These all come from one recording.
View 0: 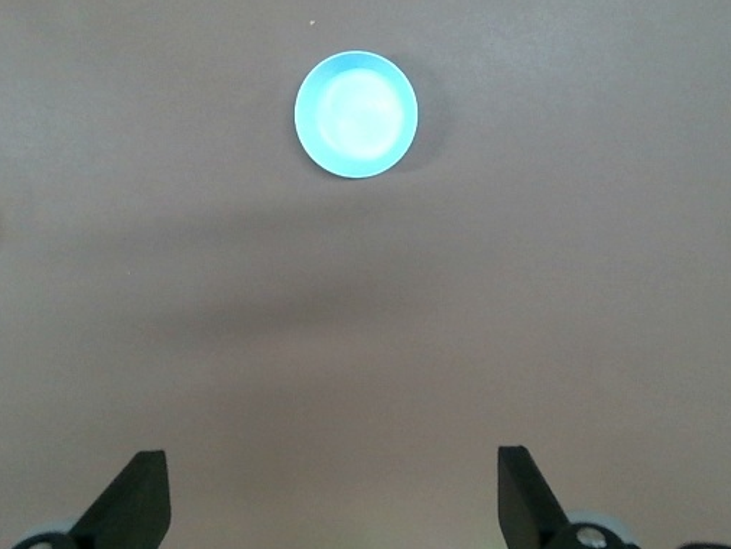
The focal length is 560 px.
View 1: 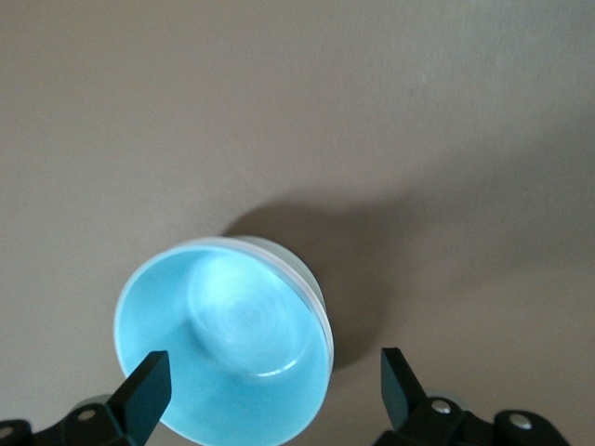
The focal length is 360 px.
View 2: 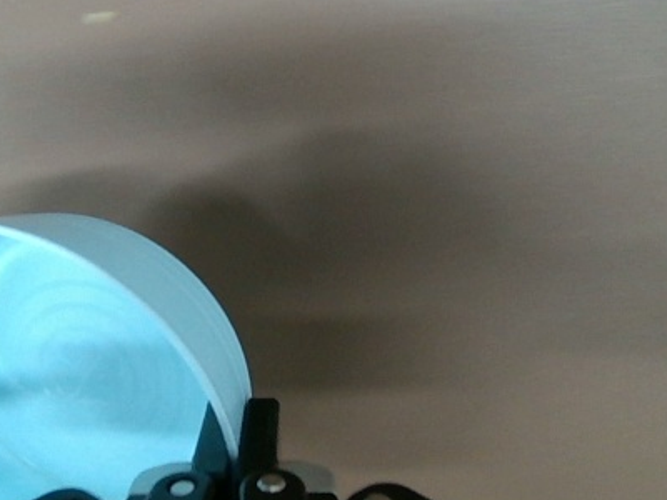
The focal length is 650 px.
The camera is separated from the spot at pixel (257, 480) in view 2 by 12.0 cm.
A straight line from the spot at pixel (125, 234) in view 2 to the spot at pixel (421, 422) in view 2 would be 11.8 cm long.
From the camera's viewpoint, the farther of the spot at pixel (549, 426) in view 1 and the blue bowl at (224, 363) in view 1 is the blue bowl at (224, 363) in view 1.
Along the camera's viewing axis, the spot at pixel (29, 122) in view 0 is 60.3 cm out.
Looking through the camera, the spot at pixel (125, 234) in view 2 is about 16.2 cm away.
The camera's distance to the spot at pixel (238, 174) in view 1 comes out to 21.7 cm.
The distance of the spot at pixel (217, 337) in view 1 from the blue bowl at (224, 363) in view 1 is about 1.8 cm.
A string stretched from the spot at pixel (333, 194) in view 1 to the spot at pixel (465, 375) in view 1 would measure 13.3 cm.
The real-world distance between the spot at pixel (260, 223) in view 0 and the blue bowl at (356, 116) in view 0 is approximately 15.5 cm.
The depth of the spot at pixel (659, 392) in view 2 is 20.8 cm.
